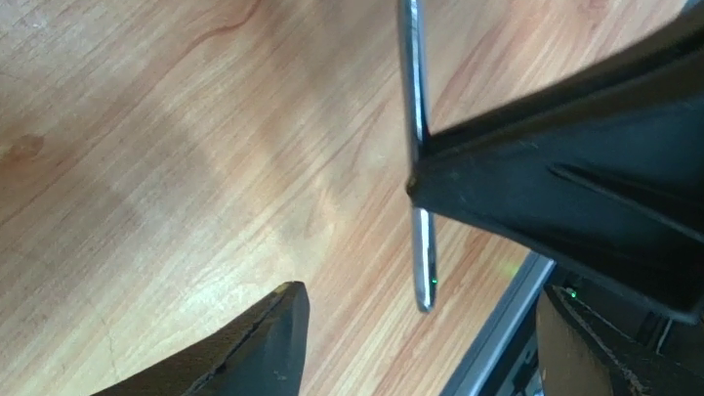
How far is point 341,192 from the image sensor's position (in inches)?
8.59

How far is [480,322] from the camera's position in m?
0.36

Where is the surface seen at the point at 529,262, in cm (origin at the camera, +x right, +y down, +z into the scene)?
(11.4, 4.1, 39.3)

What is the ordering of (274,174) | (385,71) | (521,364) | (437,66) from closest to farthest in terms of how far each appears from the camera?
(274,174)
(385,71)
(437,66)
(521,364)

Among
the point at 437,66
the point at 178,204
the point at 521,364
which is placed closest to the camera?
the point at 178,204

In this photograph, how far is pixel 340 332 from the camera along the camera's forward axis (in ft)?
0.81

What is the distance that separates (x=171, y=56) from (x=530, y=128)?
0.09 meters

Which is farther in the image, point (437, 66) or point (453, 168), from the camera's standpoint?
point (437, 66)

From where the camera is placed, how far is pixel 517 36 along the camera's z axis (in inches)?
10.91

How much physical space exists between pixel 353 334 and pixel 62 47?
158 millimetres

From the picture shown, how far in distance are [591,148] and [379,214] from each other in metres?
0.11

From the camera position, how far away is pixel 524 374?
41.4 centimetres

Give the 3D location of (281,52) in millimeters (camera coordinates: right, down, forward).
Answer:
(-19, -40, 178)

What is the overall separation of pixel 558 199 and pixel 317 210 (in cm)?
8.3

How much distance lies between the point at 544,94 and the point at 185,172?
94mm

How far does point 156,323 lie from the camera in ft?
0.58

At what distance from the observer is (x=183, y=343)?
185 millimetres

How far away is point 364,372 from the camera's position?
27.2 cm

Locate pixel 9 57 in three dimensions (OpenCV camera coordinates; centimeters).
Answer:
(-6.4, -2.6, 12.8)

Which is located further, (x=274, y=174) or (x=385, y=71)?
(x=385, y=71)

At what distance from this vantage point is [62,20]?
0.13m

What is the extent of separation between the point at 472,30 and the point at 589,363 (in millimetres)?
176

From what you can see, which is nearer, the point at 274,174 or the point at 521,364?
the point at 274,174
